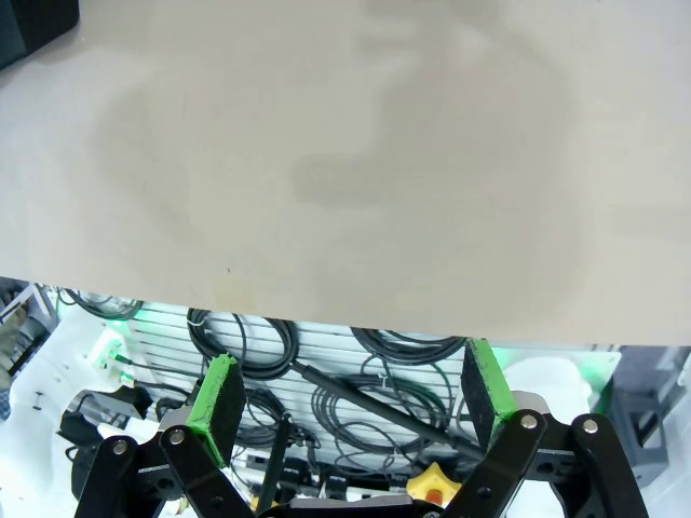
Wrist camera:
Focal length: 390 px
Query: quick q: the spot at column 72, row 236 under 78 centimetres from the cam? True or false?
Result: True.
Query: I want to know how far the spot at column 50, row 137 is from the camera.
Result: 29.2 centimetres.
Query: For this image, is the spot at column 431, row 227 less than 61 centimetres away from the camera? True or false?
Result: True.
Query: i need the depth for the spot at column 387, row 426
Result: 65.6 centimetres.
